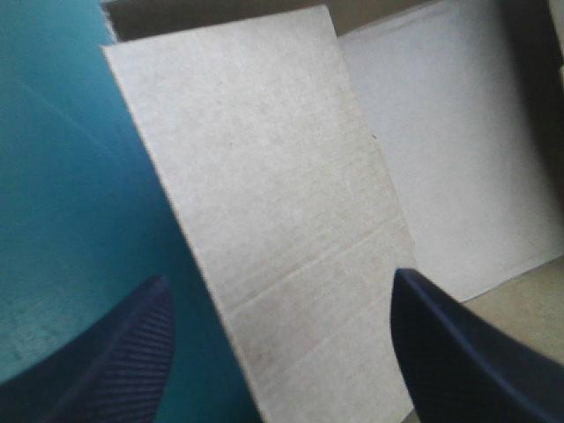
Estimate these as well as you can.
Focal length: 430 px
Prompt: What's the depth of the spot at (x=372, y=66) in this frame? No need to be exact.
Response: 26 centimeters

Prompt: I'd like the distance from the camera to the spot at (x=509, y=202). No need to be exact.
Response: 28 centimeters

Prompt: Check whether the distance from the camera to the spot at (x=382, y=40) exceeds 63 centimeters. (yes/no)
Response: No

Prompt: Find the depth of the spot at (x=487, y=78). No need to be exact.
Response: 27 centimeters

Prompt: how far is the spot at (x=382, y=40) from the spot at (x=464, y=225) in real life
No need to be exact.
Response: 12 centimeters

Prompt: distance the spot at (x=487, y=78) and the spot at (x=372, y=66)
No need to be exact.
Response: 7 centimeters

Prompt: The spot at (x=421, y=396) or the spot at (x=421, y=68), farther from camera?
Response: The spot at (x=421, y=68)

